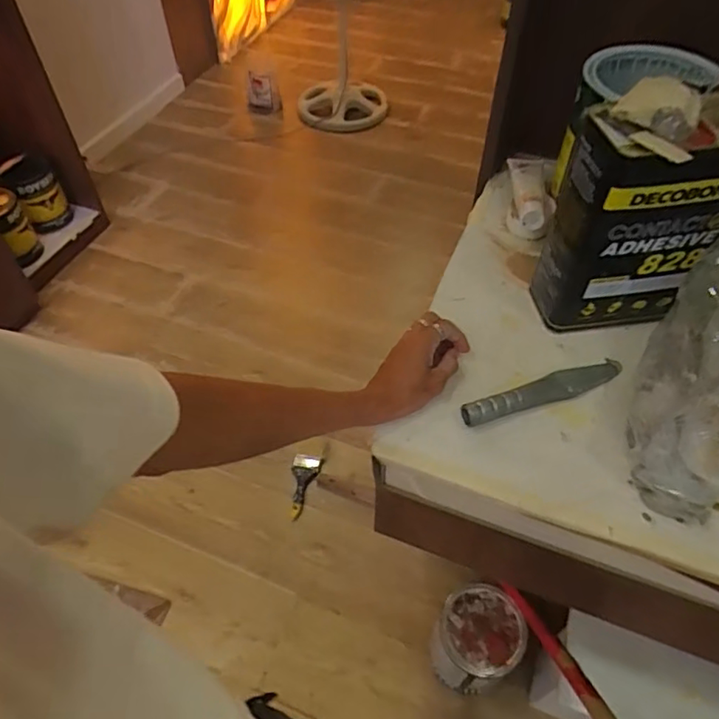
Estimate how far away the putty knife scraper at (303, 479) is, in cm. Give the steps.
Edge pixels: (314, 456), (292, 521)
Real span: about 17.2 cm
Apparent span = sqrt((314 - 292)^2 + (521 - 456)^2) = 69 px
Focal length: about 570 px
Depth = focal length * real span / apparent span = 570 * 17.2 / 69 = 142.1 cm
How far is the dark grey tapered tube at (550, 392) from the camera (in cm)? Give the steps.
Edge pixels: (461, 415), (622, 368)
Real span: about 18.8 cm
Apparent span = sqrt((622 - 461)^2 + (415 - 368)^2) = 168 px
Depth = focal length * real span / apparent span = 570 * 18.8 / 168 = 63.8 cm
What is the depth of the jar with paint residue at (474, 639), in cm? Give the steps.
Edge pixels: (478, 582), (478, 694)
Real span: about 22.1 cm
Apparent span = 694 - 582 = 112 px
Depth = focal length * real span / apparent span = 570 * 22.1 / 112 = 112.5 cm
